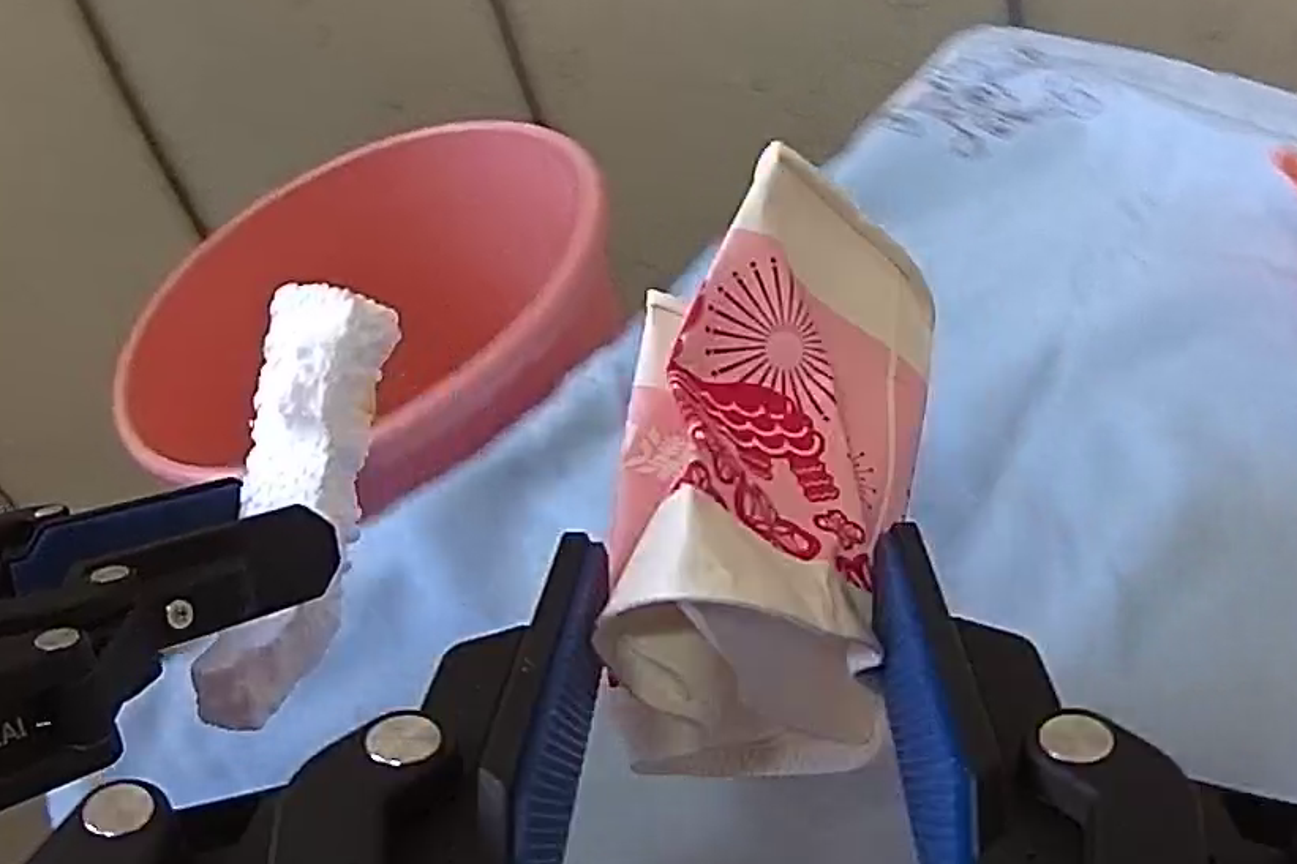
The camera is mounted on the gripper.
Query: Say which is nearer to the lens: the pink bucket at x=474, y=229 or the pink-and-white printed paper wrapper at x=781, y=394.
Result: The pink-and-white printed paper wrapper is nearer the lens.
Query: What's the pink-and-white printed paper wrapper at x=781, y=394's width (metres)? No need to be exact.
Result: My estimate is 0.04 metres.
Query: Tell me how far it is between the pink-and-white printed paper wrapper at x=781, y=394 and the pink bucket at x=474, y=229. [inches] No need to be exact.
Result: They're about 14 inches apart.
